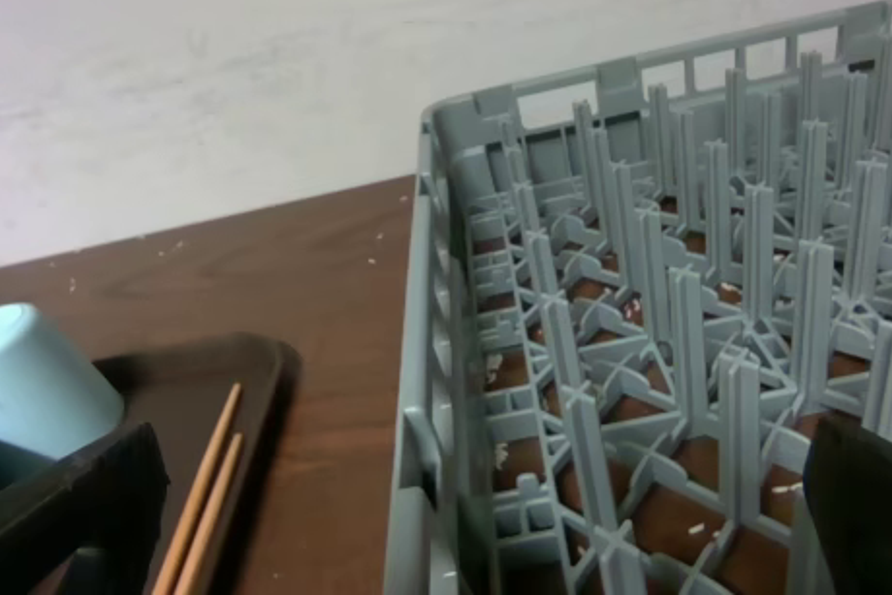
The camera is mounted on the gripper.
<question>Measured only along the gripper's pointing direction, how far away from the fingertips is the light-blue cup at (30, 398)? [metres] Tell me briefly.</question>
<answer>Roughly 0.202m.</answer>
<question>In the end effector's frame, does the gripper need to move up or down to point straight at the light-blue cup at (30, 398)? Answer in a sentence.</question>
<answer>Move the gripper down.</answer>
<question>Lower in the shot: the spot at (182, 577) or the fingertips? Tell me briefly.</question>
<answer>The spot at (182, 577) is lower in the shot.</answer>
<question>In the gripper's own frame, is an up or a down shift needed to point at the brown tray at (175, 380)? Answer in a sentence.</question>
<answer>It's down.</answer>
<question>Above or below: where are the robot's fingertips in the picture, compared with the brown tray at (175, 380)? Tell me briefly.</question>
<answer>In the picture, the robot's fingertips are below the brown tray at (175, 380).</answer>
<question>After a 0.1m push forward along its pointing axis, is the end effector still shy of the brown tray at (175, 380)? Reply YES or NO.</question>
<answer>YES.</answer>
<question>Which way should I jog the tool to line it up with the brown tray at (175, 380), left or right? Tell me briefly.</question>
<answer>left</answer>
